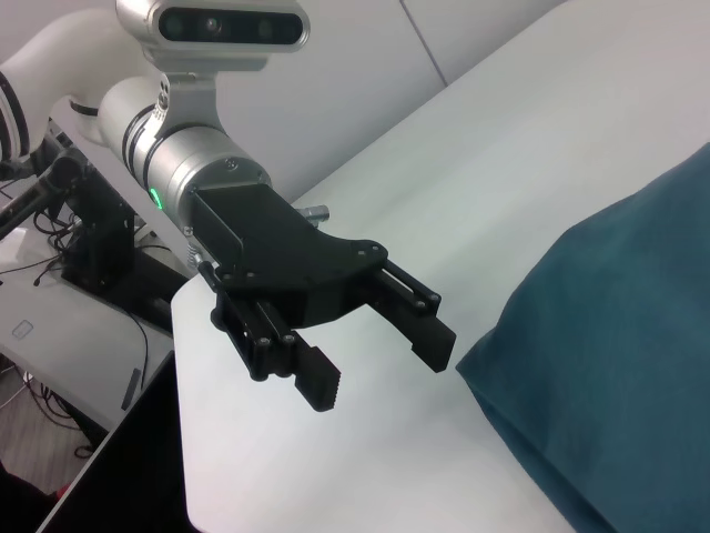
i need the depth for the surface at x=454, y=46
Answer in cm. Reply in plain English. The surface at x=454, y=46 has a depth from the camera of 81.0 cm.
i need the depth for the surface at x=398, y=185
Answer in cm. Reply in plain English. The surface at x=398, y=185 has a depth from the camera of 66.6 cm.
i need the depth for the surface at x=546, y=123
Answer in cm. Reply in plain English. The surface at x=546, y=123 has a depth from the camera of 58.7 cm.
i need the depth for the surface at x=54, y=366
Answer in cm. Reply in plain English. The surface at x=54, y=366 has a depth from the camera of 146.6 cm.
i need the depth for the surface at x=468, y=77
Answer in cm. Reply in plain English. The surface at x=468, y=77 has a depth from the camera of 77.9 cm.
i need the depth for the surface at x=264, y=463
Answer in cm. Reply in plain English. The surface at x=264, y=463 has a depth from the camera of 45.3 cm.
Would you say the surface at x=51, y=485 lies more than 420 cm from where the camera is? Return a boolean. False
